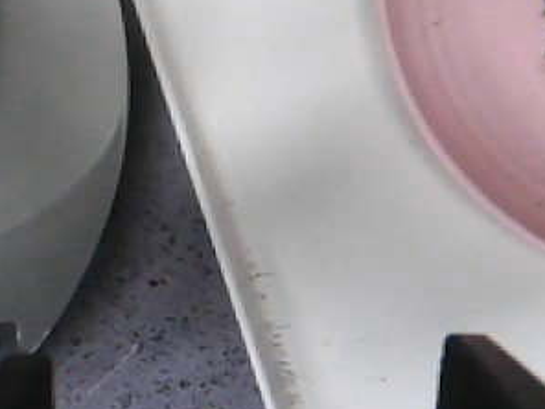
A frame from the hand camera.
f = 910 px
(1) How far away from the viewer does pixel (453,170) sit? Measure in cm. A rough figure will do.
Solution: I'd estimate 27 cm.
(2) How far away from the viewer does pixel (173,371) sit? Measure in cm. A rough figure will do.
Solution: I'd estimate 30 cm.
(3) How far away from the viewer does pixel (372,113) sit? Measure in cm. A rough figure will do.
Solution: I'd estimate 30 cm.
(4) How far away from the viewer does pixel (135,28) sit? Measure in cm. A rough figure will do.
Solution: I'd estimate 31 cm.
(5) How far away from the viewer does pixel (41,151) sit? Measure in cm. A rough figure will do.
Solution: I'd estimate 22 cm.
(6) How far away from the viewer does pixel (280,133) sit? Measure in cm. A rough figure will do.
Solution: I'd estimate 30 cm.
